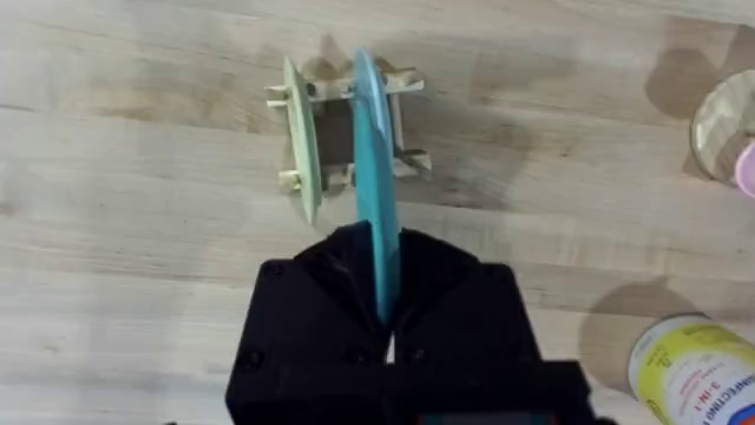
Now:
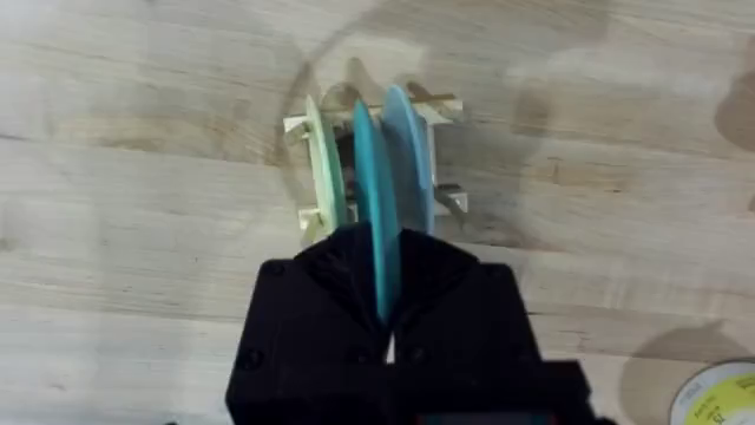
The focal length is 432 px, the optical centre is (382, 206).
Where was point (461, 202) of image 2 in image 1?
[426, 164]
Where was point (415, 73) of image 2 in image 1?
[381, 49]
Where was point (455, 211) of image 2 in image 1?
[421, 173]
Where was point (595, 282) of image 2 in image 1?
[550, 241]
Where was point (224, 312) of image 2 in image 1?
[210, 273]
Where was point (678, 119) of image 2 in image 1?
[615, 90]
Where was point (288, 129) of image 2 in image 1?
[268, 98]
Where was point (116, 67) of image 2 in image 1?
[114, 44]
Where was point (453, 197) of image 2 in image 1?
[418, 159]
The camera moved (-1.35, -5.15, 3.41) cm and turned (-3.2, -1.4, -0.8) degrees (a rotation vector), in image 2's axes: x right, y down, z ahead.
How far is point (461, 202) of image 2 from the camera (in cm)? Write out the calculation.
Same point in image 1: (426, 164)
Lens distortion: small
With the camera's turn undone = (426, 164) rotated by (3.2, 1.4, 0.8) degrees = (438, 140)
Parallax in y = 140 - 202 = -62 px
Pixels from centre = 140 - 206 = -66 px
Depth = (focal length * move down - pixels from centre * move ahead) / parallax = (432 * (-5.15) - (-66) * 3.41) / (-62) = (-2224.8 - (-225.06)) / (-62) = -1999.74 / (-62) = 32.3 cm
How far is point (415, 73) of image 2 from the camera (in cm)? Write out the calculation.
Same point in image 1: (381, 49)
Lens distortion: small
With the camera's turn undone = (381, 49) rotated by (3.2, 1.4, 0.8) degrees = (394, 21)
Parallax in y = 21 - 73 = -52 px
Pixels from centre = 21 - 206 = -185 px
Depth = (focal length * move down - pixels from centre * move ahead) / parallax = (432 * (-5.15) - (-185) * 3.41) / (-52) = (-2224.8 - (-630.85)) / (-52) = -1593.95 / (-52) = 30.7 cm
